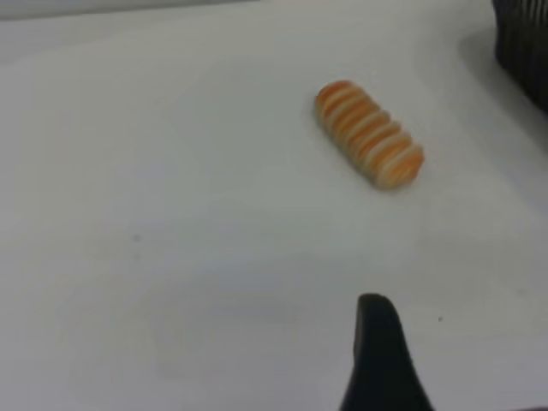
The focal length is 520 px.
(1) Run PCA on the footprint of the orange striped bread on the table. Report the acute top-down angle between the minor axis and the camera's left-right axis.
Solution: Around 34 degrees.
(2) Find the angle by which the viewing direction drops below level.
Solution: Around 56 degrees.
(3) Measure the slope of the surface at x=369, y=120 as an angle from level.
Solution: Around 9 degrees.
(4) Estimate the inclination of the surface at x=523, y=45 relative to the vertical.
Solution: Around 10 degrees.
